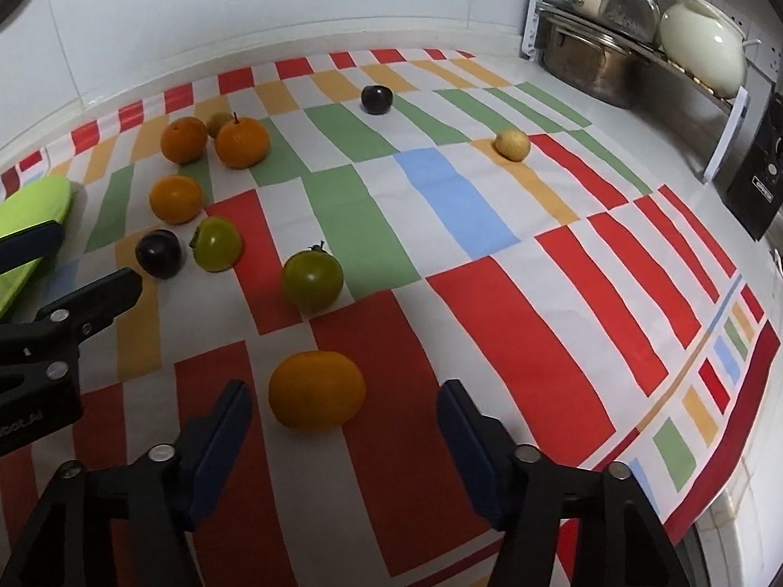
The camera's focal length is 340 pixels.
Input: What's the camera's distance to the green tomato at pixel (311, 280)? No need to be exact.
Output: Approximately 15 cm.
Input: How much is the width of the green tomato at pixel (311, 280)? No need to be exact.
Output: I'd put it at 3 cm.
